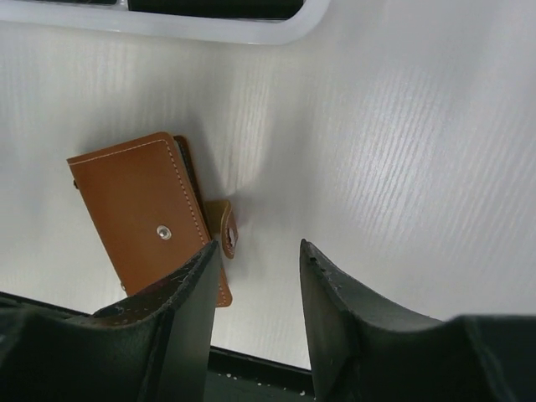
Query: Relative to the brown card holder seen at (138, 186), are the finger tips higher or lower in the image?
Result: lower
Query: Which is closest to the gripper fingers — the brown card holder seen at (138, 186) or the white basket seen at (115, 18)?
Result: the brown card holder
